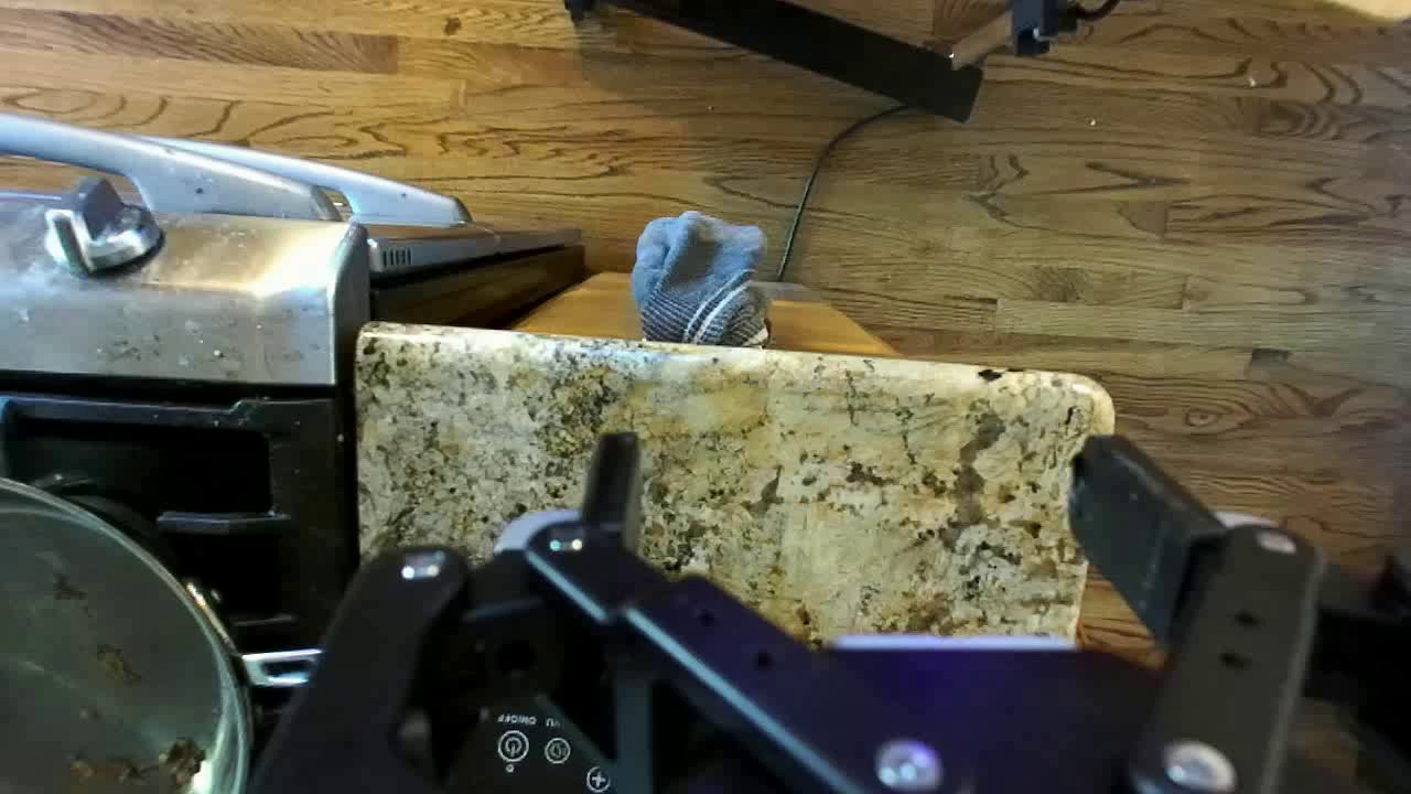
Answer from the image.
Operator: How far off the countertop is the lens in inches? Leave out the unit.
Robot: 17.3
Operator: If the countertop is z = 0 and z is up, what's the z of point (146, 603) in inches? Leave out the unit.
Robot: 1.5
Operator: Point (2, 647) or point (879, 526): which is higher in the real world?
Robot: point (2, 647)
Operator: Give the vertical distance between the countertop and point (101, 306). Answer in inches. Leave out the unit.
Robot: 0.6
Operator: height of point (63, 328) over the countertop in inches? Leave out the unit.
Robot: 0.6
